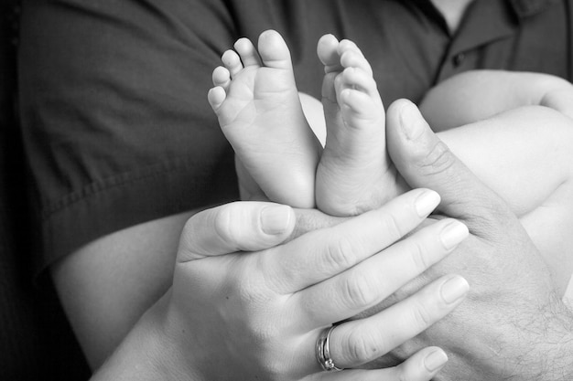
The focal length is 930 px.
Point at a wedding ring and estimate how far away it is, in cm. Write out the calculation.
Location: (326, 350)
Opposite edges: (324, 329), (328, 371)
Apparent span = sqrt((328 - 324)^2 + (371 - 329)^2) = 42 px
Physical span: about 1.8 cm
Depth = focal length * physical span / apparent span = 930 * 1.8 / 42 = 39.9 cm
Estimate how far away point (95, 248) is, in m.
0.48
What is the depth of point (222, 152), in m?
0.49
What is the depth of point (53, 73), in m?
0.48
